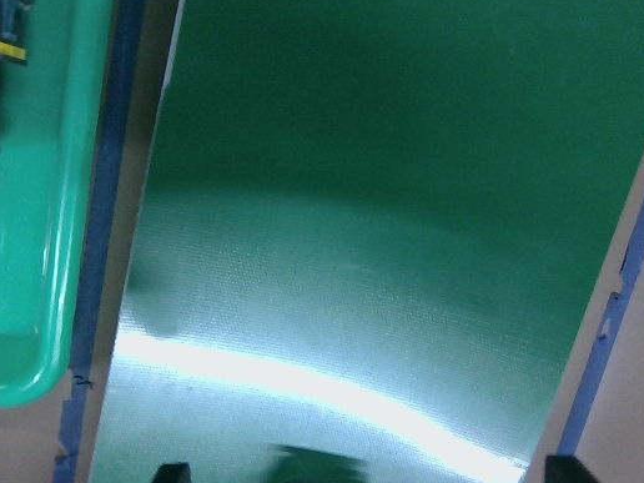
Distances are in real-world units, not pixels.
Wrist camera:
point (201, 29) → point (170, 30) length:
7.2 centimeters
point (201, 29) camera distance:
17.0 centimeters
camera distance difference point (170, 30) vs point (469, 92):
5.6 centimeters
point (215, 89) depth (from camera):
17.3 centimeters
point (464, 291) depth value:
19.0 centimeters
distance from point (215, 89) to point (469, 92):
7.7 centimeters
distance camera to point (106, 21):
20.7 centimeters
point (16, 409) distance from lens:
26.2 centimeters
